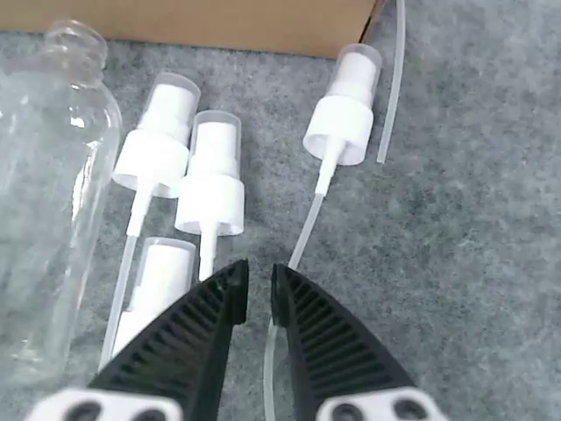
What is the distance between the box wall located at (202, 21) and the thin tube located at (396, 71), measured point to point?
roughly 7.8 cm
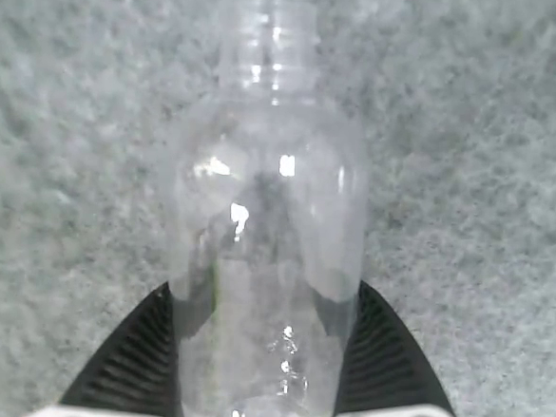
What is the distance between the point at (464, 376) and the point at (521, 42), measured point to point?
roughly 9.3 cm
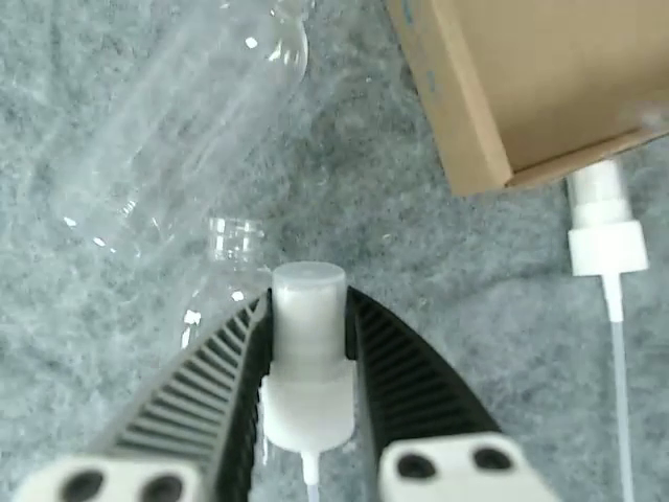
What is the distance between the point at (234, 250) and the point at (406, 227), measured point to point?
roughly 6.3 cm
